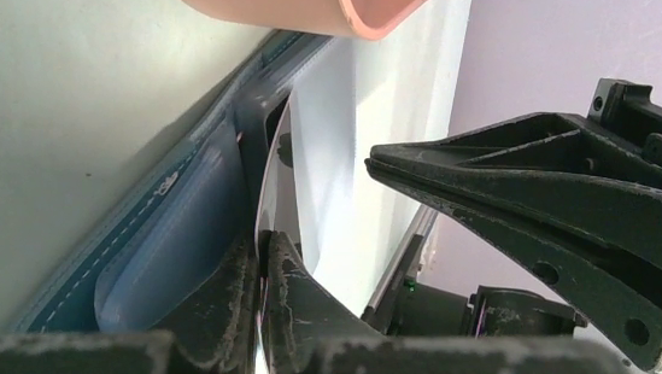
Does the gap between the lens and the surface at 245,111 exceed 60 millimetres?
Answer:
Yep.
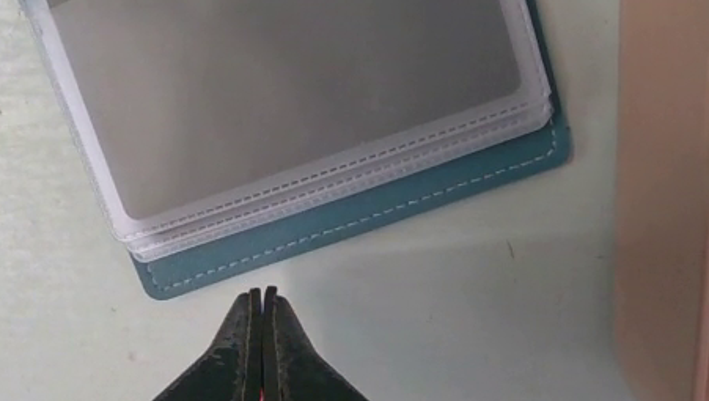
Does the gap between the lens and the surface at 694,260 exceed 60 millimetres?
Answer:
Yep.
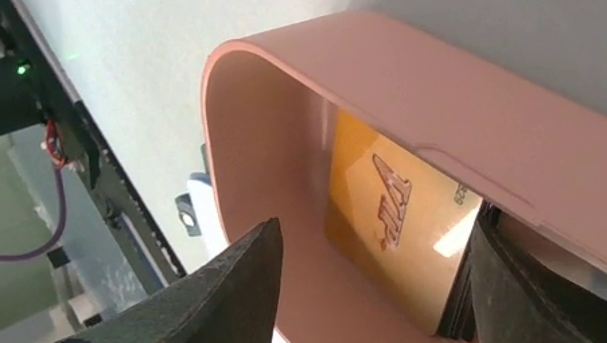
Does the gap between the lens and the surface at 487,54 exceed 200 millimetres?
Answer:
Nope.
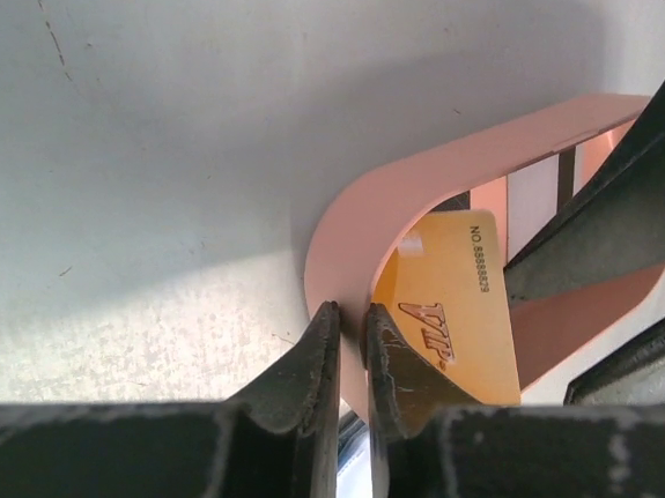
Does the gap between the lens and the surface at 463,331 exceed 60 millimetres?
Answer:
Yep.
